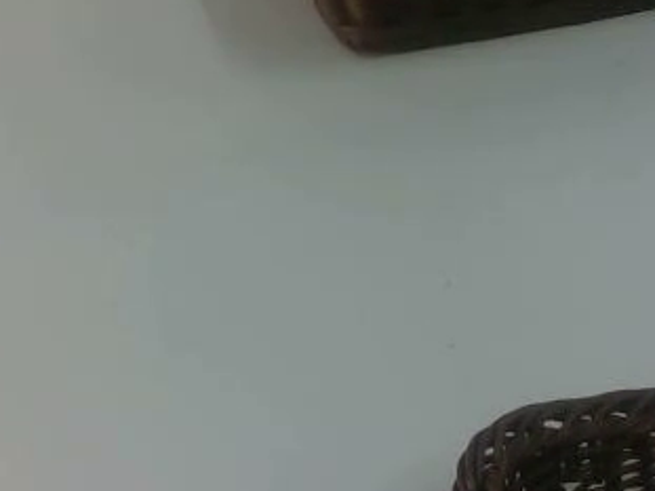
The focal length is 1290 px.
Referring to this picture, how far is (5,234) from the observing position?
55.0 cm

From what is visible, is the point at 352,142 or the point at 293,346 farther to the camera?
the point at 352,142

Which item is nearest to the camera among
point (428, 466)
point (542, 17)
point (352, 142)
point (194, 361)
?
point (428, 466)

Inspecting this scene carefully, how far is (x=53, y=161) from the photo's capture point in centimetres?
58.0

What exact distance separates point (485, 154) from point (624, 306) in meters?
0.102

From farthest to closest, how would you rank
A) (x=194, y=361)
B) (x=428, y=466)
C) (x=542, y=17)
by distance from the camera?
(x=542, y=17)
(x=194, y=361)
(x=428, y=466)

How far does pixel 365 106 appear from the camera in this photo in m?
0.600

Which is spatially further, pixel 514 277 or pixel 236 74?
pixel 236 74

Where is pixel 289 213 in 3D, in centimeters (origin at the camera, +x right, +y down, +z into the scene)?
(-1.6, -1.4, 55.5)

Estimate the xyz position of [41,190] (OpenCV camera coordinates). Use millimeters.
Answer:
(-125, -24, 568)

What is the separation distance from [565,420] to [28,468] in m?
0.196

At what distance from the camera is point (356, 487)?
1.506ft

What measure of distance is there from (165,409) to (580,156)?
21.9 cm

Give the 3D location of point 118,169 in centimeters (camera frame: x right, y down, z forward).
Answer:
(-9.2, -3.3, 57.6)

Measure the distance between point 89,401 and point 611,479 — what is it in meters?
0.198

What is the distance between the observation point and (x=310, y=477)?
0.462 meters

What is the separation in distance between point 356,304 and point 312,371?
0.125 ft

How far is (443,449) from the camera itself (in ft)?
1.538

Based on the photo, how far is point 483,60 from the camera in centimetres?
62.1

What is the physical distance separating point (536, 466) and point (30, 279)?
234mm

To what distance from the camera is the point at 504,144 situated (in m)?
0.581

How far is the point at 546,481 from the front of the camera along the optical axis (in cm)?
40.7

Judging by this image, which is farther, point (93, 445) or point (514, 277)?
point (514, 277)
